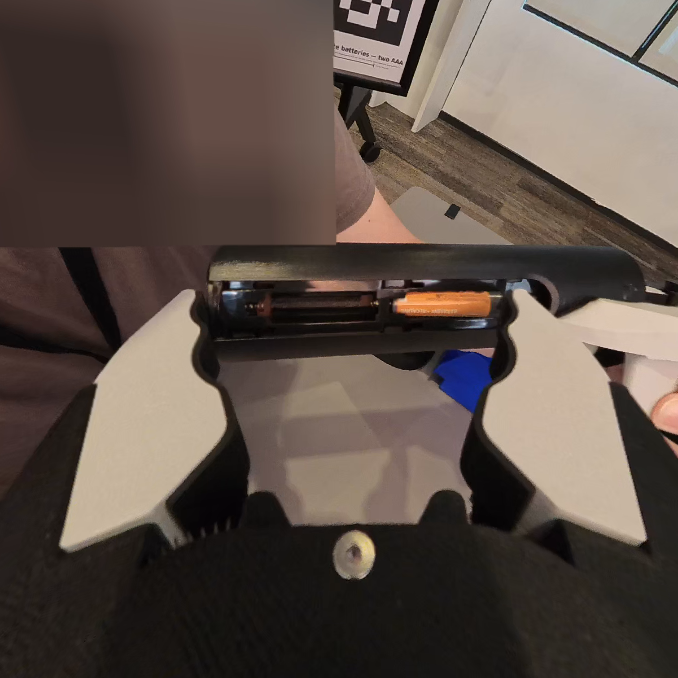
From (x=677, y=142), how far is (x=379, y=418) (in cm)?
275.5

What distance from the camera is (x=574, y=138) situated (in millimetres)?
2164

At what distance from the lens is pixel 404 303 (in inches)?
5.22

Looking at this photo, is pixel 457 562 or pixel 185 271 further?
pixel 185 271

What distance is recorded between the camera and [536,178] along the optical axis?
2380mm

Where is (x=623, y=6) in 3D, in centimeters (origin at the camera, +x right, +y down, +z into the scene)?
(154.7, -180.0, 169.2)

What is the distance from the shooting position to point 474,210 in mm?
1964

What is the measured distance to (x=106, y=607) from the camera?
5.2 centimetres

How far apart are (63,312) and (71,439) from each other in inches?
8.32

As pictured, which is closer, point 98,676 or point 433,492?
point 98,676

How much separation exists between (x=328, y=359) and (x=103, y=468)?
0.35 meters

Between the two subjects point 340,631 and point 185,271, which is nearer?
point 340,631

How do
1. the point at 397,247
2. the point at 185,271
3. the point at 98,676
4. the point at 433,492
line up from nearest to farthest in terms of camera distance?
the point at 98,676 → the point at 397,247 → the point at 185,271 → the point at 433,492

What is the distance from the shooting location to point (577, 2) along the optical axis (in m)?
1.77

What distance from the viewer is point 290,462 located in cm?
35.8

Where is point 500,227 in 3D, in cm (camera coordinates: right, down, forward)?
(91.3, -63.1, 192.8)

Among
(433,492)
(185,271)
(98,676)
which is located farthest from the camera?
(433,492)

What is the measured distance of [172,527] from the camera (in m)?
0.07

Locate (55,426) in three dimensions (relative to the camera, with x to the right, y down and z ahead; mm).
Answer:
(-57, 17, 80)

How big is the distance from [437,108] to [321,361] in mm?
2691

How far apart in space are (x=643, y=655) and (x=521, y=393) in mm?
45

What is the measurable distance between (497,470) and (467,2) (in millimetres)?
2566

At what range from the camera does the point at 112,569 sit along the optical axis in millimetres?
58
